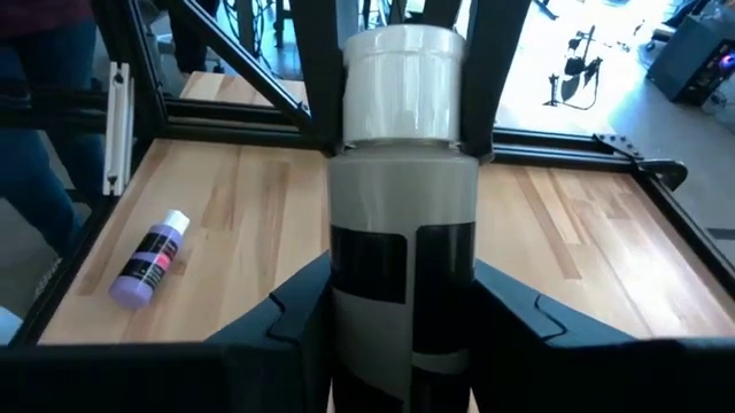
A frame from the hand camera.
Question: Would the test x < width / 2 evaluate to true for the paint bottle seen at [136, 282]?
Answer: Yes.

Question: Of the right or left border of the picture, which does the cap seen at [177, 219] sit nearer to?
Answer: Left.

